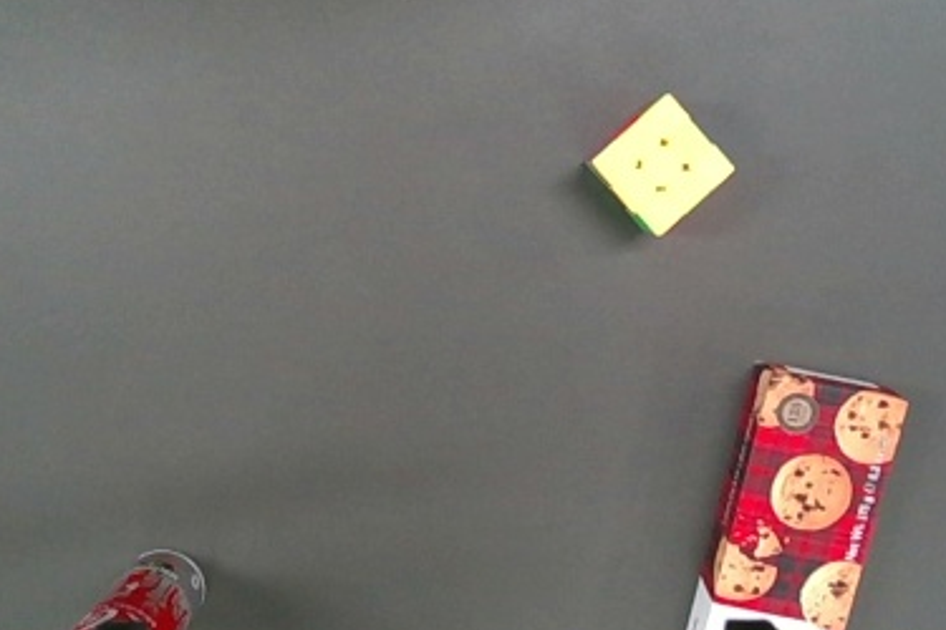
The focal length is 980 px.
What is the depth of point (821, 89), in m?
0.58
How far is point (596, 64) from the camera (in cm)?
57.5
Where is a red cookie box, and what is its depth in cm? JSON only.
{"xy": [821, 432], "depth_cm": 56.8}
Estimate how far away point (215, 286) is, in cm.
59.7
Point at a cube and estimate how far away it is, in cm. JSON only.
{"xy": [659, 165], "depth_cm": 52.9}
